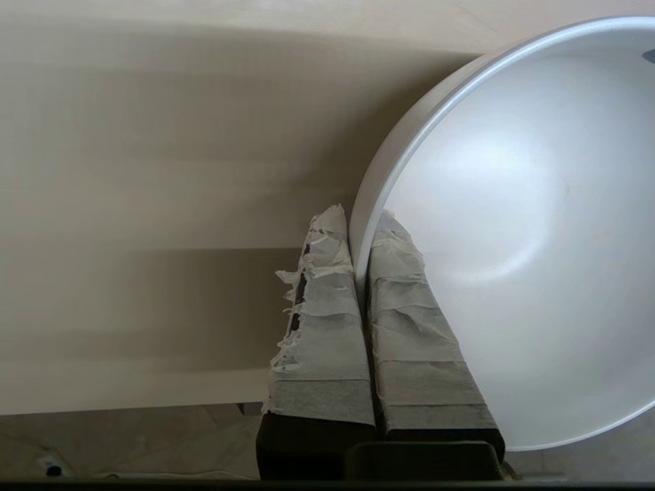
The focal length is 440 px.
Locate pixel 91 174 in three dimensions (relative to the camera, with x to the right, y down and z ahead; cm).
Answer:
(-7.9, -2.4, 14.7)

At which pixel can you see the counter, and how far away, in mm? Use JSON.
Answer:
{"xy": [86, 170], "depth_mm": 145}

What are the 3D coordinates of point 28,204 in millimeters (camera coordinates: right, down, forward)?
(-101, -14, 147)

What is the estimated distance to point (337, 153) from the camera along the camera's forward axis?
160 mm

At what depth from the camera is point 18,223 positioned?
149 mm

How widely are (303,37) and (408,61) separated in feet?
0.119

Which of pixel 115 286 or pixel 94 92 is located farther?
pixel 115 286

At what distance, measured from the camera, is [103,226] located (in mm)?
155

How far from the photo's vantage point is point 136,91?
0.138 metres

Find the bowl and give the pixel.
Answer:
[563,226]

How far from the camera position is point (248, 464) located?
1.609 meters

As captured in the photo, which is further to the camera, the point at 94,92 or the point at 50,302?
the point at 50,302

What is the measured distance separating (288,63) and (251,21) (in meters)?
0.016

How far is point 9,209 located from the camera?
146 millimetres

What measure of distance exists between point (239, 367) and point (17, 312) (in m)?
0.090

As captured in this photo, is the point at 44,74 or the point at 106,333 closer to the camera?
the point at 44,74

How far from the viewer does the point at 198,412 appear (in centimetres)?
141.6

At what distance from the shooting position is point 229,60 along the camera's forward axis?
0.139 meters

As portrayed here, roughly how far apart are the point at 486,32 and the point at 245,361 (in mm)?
159
